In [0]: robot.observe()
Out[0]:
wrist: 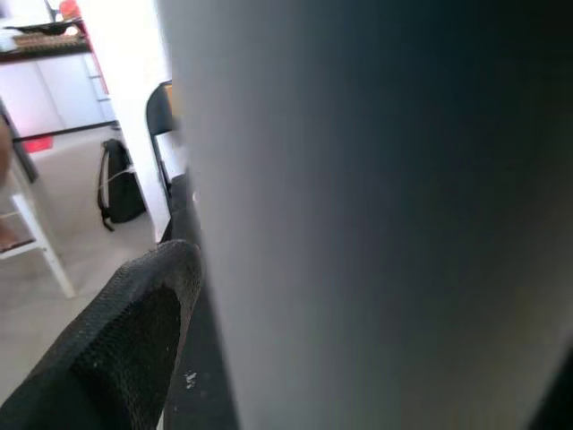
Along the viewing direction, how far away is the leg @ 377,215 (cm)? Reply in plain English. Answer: The camera sees the leg @ 377,215 at a depth of 4.7 cm.
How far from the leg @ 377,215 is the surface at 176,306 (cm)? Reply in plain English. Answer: The estimated distance from the leg @ 377,215 to the surface at 176,306 is 5.1 cm.
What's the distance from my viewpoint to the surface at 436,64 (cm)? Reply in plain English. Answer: The surface at 436,64 is at a depth of 4.0 cm.
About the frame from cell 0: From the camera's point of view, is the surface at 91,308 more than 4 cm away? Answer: Yes.
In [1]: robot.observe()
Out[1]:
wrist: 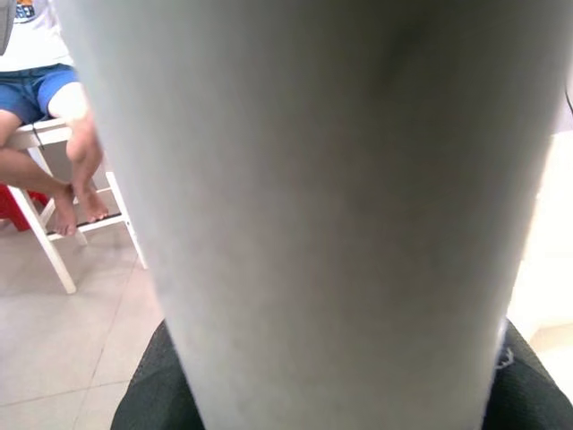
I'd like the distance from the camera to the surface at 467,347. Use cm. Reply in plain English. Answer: Judging by eye, the surface at 467,347 is 5.7 cm from the camera.
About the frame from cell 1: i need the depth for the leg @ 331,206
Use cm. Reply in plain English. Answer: The leg @ 331,206 appears at a camera distance of 4.8 cm.
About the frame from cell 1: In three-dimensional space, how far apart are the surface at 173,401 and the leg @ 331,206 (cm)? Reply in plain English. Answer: distance from the surface at 173,401 to the leg @ 331,206 is roughly 4.7 cm
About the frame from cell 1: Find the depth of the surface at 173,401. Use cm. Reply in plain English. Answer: Looking through the camera, the surface at 173,401 is about 6.4 cm away.
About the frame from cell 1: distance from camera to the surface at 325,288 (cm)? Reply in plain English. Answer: The distance between the lens and the surface at 325,288 is 5.3 cm.
